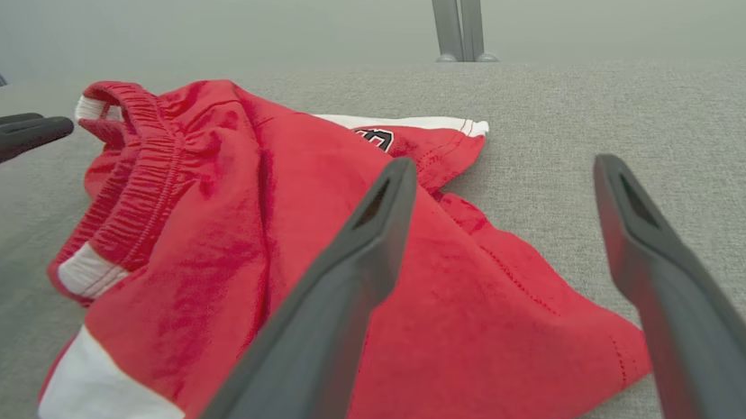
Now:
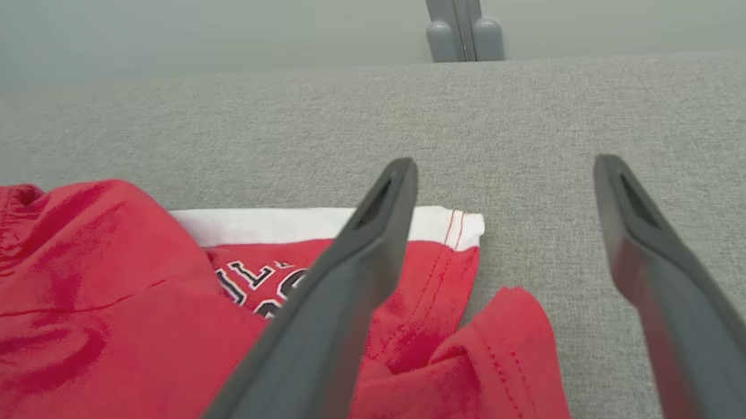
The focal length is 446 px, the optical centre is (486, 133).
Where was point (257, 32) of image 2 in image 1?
[286, 57]
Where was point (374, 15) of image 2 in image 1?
[391, 46]
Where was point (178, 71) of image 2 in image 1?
hidden
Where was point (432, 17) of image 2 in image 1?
[442, 50]
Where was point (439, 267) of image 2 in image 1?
[456, 138]
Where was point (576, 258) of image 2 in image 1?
[555, 153]
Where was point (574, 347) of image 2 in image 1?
[551, 196]
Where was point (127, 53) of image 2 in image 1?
[163, 71]
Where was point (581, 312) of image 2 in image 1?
[558, 179]
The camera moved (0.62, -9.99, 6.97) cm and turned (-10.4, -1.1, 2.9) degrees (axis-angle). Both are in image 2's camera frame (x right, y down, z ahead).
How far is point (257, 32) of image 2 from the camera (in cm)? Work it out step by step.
Same point in image 1: (286, 57)
Lens distortion: small
Without the rotation = (286, 57) rotated by (10.4, 1.1, -2.9) degrees = (281, -18)
Shift in y = -18 - 32 = -50 px
Pixels from centre = -18 - 133 = -151 px
Depth = (focal length * move down - pixels from centre * move ahead) / shift = (446 * (-9.99) - (-151) * 6.97) / (-50) = (-4455.54 - (-1052.47)) / (-50) = -3403.07 / (-50) = 68.1 cm
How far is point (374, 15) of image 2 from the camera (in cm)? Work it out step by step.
Same point in image 1: (391, 46)
Lens distortion: small
Without the rotation = (391, 46) rotated by (10.4, 1.1, -2.9) degrees = (389, -36)
Shift in y = -36 - 15 = -51 px
Pixels from centre = -36 - 133 = -169 px
Depth = (focal length * move down - pixels from centre * move ahead) / shift = (446 * (-9.99) - (-169) * 6.97) / (-51) = (-4455.54 - (-1177.93)) / (-51) = -3277.61 / (-51) = 64.3 cm
